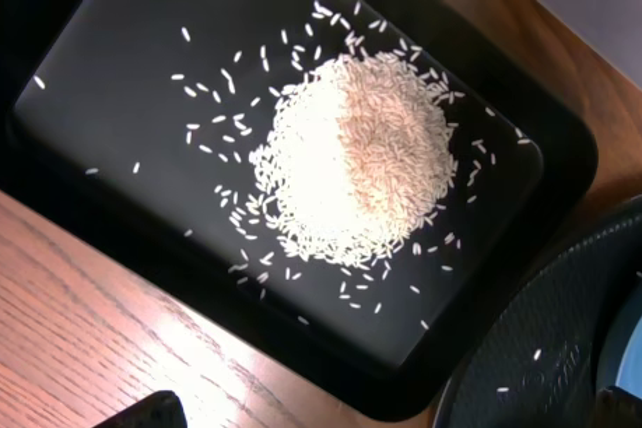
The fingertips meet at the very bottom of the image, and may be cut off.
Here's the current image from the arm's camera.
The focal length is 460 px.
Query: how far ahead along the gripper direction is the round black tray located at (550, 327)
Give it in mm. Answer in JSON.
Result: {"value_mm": 161}
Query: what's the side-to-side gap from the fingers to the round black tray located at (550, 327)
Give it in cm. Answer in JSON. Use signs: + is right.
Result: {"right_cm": 10.1}
